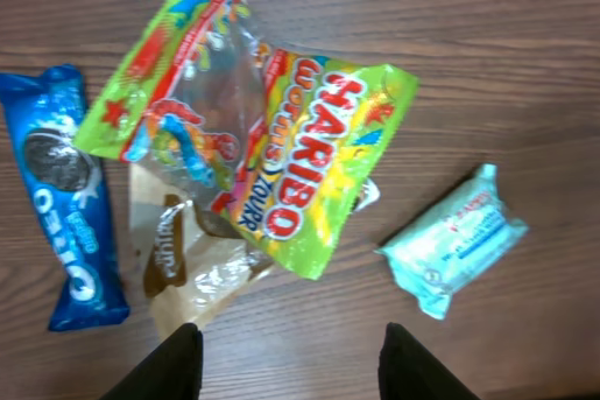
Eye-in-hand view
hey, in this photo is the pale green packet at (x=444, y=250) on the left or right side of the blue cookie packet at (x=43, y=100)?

right

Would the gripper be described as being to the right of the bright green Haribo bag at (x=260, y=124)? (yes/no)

yes

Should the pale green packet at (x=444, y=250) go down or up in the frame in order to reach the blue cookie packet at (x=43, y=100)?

up

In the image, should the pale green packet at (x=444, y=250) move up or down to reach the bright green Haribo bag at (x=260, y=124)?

up

